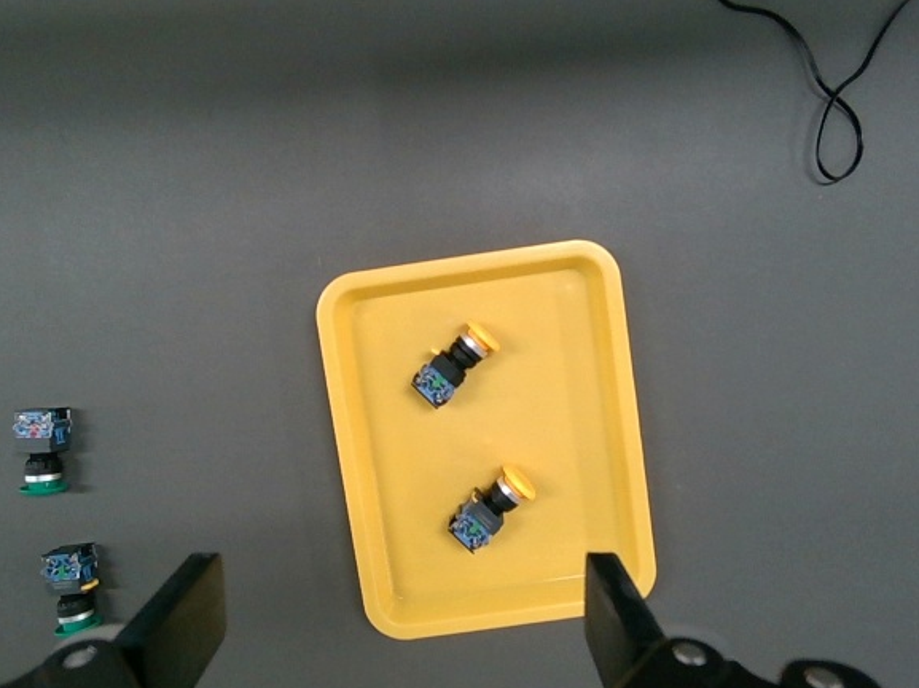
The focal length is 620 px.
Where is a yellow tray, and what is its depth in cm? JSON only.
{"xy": [547, 406], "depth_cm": 56.7}
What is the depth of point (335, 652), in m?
0.592
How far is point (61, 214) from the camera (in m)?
0.567
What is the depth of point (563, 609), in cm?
55.6
